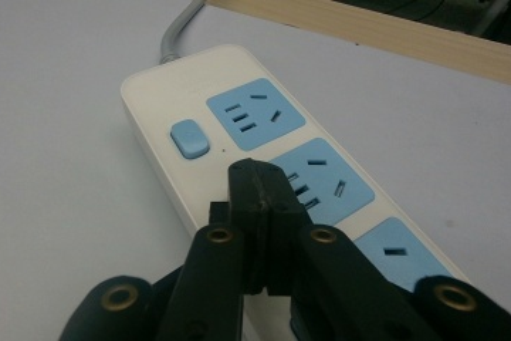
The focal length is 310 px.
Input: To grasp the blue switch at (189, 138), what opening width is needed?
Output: 1.2 centimeters
